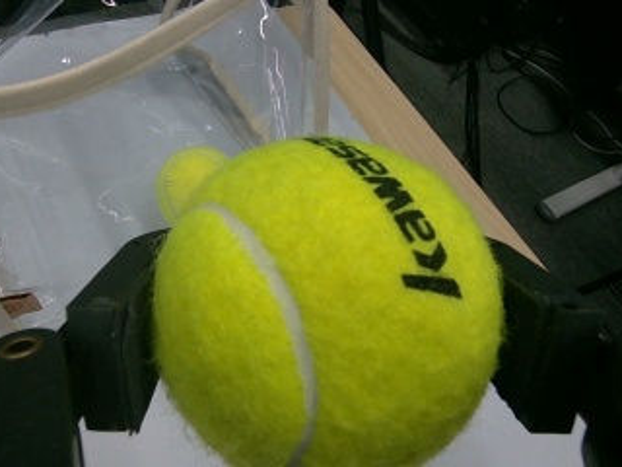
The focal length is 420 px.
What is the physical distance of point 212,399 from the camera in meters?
0.063

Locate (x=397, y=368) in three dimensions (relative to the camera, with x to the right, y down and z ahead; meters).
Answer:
(0.012, 0.018, 0.058)

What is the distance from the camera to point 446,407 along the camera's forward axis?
0.062 meters

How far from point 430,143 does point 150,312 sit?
0.451 metres

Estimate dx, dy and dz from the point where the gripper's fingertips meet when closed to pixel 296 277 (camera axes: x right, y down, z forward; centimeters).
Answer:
(-0.2, 0.0, -5.3)

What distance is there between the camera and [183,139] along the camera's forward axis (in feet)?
1.243

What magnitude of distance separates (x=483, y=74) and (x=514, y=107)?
0.169 m

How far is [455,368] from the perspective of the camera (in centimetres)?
6.1

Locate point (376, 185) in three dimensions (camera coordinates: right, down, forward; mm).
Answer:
(10, -7, 67)

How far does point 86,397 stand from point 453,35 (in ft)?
5.617

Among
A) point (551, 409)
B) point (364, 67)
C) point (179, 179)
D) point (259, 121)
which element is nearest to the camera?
point (551, 409)

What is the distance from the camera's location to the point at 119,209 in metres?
0.332

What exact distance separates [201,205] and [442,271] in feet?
0.130

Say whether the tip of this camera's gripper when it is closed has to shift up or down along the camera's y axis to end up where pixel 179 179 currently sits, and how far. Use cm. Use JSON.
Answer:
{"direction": "up", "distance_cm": 4.4}

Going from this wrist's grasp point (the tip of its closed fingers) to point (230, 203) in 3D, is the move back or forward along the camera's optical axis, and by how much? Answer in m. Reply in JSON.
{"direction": "back", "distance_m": 0.045}

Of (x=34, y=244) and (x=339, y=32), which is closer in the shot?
(x=34, y=244)

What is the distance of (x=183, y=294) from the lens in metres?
0.065

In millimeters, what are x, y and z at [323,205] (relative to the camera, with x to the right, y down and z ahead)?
(2, -4, 63)

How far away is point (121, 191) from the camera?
0.339 m

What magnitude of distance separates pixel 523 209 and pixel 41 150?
4.343 feet

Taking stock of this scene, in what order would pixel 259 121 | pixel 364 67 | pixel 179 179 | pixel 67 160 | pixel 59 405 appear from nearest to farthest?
pixel 59 405, pixel 179 179, pixel 67 160, pixel 259 121, pixel 364 67

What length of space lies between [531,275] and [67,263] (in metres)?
0.313

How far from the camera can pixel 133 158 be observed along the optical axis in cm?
35.7

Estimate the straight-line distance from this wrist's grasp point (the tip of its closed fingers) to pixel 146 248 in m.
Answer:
0.043

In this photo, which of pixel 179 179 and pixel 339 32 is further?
pixel 339 32

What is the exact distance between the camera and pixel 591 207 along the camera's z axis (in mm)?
1400
